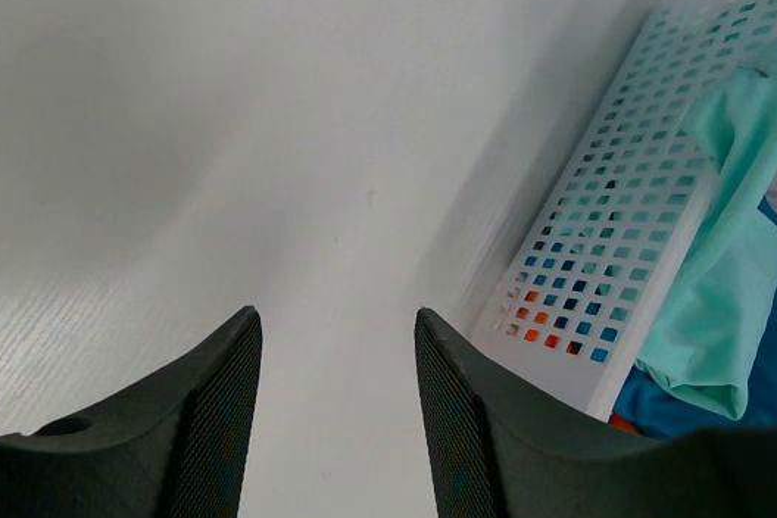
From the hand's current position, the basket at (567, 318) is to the right.
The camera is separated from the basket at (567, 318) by 28.1cm.
